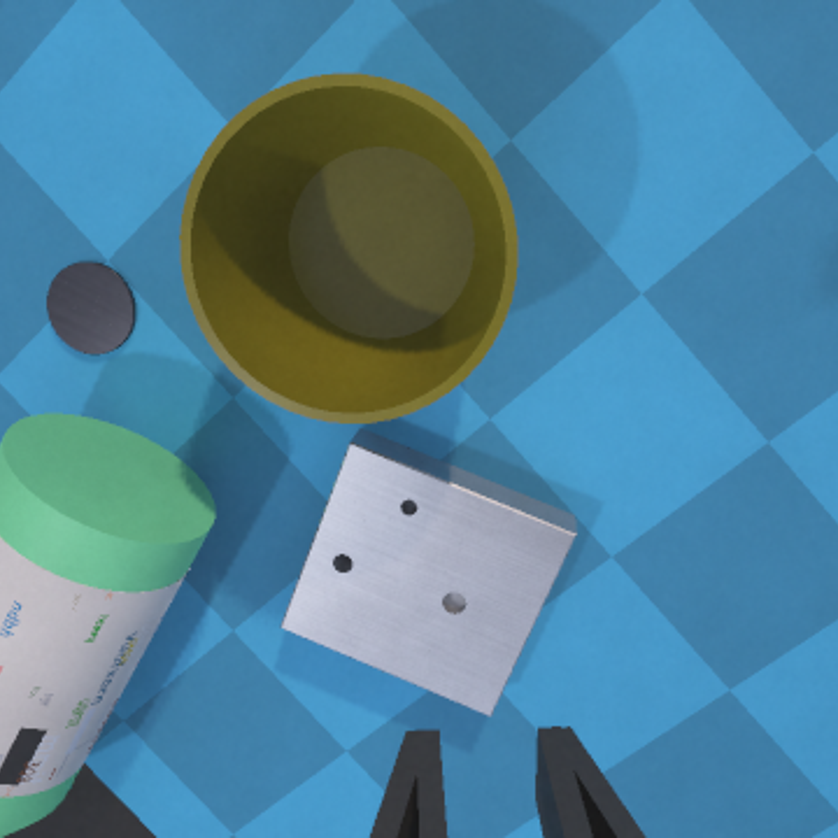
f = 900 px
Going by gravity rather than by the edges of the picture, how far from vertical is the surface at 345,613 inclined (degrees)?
90
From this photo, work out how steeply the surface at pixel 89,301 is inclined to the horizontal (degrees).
0
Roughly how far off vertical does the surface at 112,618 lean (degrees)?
43
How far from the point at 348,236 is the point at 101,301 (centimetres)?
7.4
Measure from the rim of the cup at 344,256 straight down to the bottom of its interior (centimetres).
4.3
